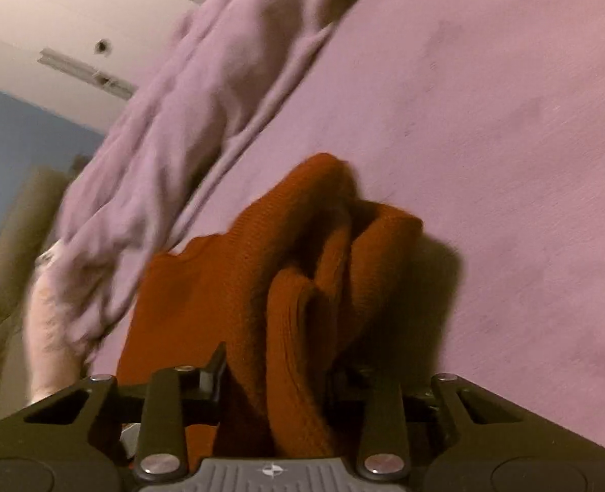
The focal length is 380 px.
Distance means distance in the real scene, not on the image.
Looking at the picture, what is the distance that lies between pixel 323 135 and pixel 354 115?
1.48 inches

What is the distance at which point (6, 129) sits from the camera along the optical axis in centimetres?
177.5

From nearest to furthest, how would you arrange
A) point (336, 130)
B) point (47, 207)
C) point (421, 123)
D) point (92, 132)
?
point (421, 123) < point (336, 130) < point (47, 207) < point (92, 132)

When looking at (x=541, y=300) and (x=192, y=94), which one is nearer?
(x=541, y=300)

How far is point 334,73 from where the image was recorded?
318mm

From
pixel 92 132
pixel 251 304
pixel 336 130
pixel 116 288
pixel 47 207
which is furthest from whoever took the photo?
pixel 92 132

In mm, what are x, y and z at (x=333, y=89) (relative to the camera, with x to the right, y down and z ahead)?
(28, -134, 307)

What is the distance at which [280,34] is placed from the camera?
37.4 centimetres

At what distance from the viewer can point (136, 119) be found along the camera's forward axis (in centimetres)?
70.8

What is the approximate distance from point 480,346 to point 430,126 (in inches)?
4.75

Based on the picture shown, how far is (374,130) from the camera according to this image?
9.32 inches

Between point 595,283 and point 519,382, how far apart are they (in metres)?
0.043

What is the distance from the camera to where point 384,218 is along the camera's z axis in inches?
4.87

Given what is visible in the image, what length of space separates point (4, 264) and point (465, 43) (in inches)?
70.27

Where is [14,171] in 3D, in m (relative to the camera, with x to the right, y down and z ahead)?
(-1.669, -0.465, 1.722)

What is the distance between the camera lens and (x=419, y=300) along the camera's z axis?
0.532ft

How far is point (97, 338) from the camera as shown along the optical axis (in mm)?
829

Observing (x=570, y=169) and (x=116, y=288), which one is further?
(x=116, y=288)

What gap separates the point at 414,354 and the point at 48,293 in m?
1.024

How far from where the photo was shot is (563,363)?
3.90 inches

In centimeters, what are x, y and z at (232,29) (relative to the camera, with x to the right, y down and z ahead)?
(-7.6, -25.2, 38.4)

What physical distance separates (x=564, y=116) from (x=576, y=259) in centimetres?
6.2

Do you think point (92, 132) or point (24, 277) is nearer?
point (24, 277)
